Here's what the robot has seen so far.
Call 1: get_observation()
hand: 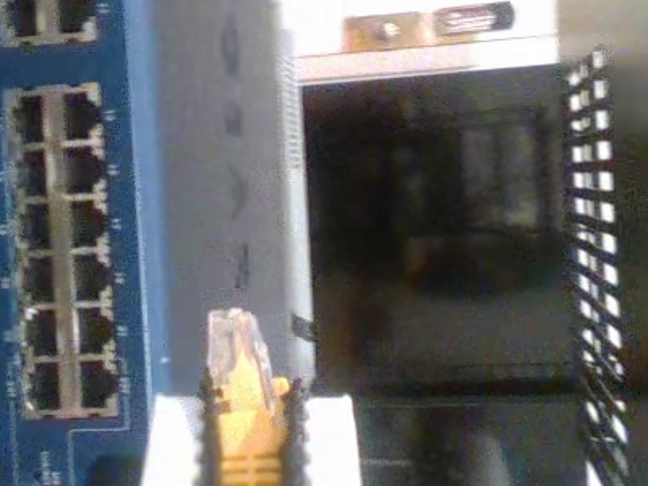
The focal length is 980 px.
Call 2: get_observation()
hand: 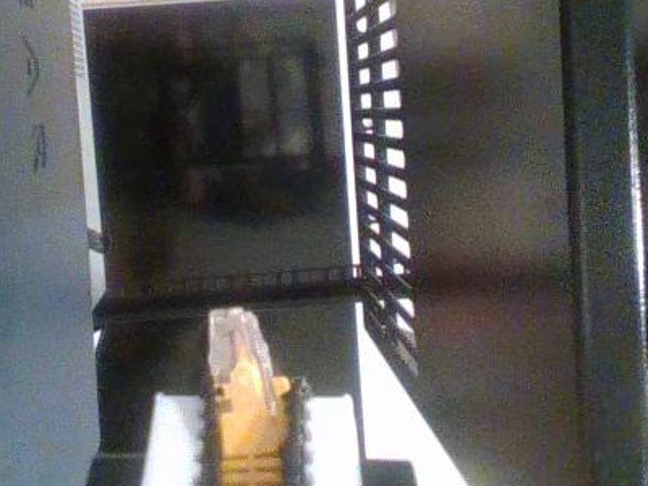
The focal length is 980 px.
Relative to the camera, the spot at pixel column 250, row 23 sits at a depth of 84.6 cm.
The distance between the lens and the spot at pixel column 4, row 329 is 28.4 cm.
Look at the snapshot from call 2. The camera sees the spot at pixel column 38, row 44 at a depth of 37.1 cm.
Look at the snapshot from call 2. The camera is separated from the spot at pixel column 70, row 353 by 40.2 cm.
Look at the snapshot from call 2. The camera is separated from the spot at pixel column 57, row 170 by 39.8 cm.
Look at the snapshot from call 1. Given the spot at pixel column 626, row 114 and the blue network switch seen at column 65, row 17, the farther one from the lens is the spot at pixel column 626, row 114.
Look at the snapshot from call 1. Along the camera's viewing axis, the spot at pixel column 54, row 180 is 26.0 cm out.
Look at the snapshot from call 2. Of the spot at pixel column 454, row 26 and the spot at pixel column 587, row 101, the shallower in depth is the spot at pixel column 587, row 101.
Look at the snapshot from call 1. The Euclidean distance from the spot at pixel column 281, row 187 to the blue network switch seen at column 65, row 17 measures 24.7 cm.
